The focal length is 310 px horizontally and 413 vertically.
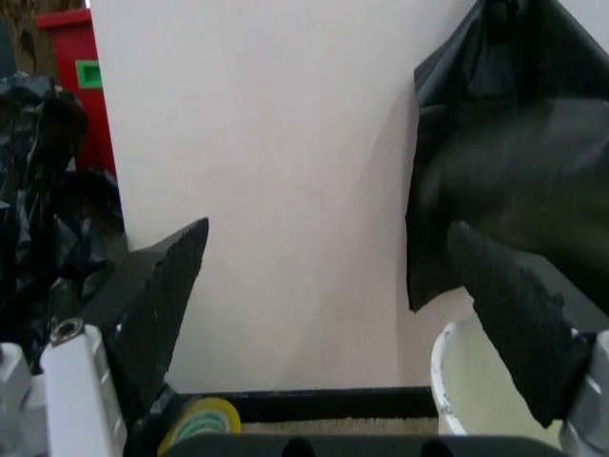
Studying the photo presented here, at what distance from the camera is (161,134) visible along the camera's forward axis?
0.48 m

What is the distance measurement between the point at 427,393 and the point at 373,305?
0.592ft

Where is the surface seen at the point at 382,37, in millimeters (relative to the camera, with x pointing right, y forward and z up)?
(115, 456, 214)

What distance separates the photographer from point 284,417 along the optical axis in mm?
599

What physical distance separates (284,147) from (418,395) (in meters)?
0.43

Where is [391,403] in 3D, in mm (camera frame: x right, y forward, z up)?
(169, 595, -249)

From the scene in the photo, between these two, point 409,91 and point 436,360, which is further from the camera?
point 409,91

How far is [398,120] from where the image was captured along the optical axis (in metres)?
0.48

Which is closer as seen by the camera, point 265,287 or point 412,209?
point 412,209

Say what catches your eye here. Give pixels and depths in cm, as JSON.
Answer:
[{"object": "bag", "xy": [514, 143], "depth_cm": 43.8}]

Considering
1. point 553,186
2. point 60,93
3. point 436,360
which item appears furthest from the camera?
point 60,93

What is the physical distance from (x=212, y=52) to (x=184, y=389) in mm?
456

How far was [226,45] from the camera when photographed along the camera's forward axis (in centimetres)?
45.7

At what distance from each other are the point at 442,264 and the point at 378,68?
24.6 centimetres

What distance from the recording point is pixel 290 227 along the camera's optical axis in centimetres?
52.0

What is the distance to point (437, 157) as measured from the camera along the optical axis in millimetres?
435

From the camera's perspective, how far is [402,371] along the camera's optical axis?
1.916ft

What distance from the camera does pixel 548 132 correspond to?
0.43m
